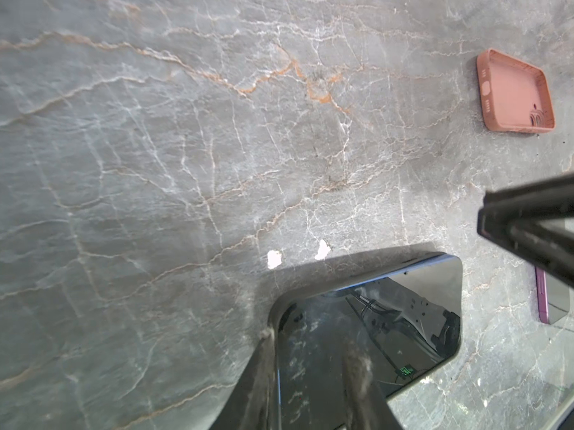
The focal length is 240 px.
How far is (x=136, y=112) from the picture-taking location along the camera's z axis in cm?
10.4

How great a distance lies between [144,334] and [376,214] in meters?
0.14

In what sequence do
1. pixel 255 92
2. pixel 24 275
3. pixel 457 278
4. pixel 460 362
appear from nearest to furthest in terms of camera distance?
pixel 24 275
pixel 255 92
pixel 457 278
pixel 460 362

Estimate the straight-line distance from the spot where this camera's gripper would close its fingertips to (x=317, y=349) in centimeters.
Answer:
2.7

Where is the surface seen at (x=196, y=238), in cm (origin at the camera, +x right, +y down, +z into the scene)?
(-3.9, 1.0, 11.1)

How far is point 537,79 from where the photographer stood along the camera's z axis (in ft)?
0.89

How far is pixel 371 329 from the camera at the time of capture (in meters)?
0.13

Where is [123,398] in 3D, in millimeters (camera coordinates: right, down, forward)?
(-61, 65, 98)

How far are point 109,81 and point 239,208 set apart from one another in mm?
69

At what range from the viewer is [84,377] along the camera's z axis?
0.308 feet

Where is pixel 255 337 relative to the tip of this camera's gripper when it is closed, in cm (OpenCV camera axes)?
(-2.2, 0.6, 2.5)

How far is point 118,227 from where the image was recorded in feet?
0.33

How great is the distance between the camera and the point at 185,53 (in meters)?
0.11

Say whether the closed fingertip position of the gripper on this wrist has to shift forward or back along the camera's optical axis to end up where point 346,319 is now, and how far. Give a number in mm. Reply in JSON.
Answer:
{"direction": "forward", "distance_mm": 30}

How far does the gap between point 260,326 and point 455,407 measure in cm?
18.1

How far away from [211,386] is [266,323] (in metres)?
0.03

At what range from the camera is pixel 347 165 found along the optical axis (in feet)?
0.48

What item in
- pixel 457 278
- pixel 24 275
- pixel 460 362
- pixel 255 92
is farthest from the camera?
pixel 460 362

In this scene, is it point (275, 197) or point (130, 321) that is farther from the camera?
point (275, 197)

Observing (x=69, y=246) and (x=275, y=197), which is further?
(x=275, y=197)

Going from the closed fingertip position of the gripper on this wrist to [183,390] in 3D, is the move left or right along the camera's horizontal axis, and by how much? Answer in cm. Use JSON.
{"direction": "left", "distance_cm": 5.1}

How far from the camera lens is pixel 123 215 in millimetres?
101

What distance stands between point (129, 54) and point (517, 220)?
187 millimetres

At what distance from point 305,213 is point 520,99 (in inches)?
12.15

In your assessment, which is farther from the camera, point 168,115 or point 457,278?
point 457,278

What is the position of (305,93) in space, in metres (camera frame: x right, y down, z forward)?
(0.011, -0.066, 0.138)

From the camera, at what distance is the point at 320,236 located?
0.14 meters
